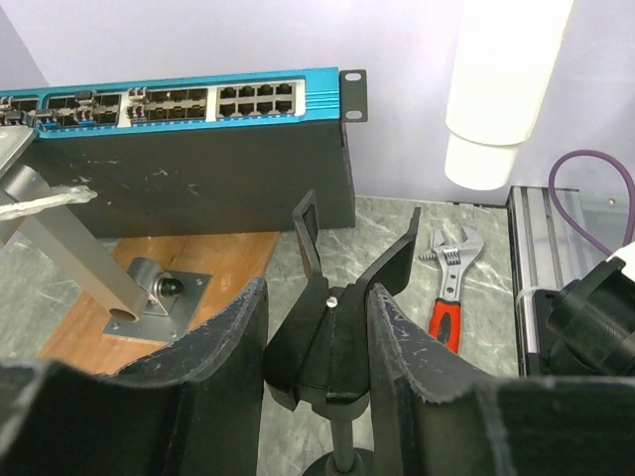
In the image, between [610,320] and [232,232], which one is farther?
[232,232]

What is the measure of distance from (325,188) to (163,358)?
1.207 ft

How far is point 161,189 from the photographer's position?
17.21 inches

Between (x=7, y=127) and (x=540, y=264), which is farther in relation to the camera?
(x=540, y=264)

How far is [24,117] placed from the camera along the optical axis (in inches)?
12.86

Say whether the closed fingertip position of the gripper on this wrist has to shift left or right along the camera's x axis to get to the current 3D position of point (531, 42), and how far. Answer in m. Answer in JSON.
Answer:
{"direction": "right", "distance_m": 0.060}

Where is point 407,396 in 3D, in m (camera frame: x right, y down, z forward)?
(0.013, 0.023, 0.061)

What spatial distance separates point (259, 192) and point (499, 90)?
0.339 meters

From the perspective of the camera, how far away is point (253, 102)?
316 mm

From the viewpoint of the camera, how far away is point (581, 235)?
0.536 meters

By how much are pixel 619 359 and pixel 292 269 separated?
36.7cm

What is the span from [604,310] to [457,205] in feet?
1.059

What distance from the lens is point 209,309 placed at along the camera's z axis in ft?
1.687

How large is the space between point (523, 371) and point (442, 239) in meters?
0.188

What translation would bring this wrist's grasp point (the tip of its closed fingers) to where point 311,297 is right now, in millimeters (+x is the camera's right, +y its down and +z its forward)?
(-4, 3, 2)

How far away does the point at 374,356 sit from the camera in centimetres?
11.4

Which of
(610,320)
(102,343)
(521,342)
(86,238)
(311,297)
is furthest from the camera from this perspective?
(102,343)

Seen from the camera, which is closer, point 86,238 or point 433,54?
point 86,238

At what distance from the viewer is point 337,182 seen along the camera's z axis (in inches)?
16.71

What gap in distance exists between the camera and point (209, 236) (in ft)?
1.964

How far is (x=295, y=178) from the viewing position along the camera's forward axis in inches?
16.10

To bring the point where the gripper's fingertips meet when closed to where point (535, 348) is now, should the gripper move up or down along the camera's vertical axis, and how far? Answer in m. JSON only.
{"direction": "down", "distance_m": 0.100}

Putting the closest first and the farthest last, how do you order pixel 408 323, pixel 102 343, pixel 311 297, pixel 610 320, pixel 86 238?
pixel 408 323 → pixel 311 297 → pixel 610 320 → pixel 86 238 → pixel 102 343

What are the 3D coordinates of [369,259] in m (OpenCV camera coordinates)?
(0.068, 0.028, 0.556)

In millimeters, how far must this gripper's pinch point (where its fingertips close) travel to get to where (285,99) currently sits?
204

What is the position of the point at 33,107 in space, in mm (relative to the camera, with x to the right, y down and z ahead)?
(-217, -100, 338)

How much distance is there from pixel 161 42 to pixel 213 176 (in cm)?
29.3
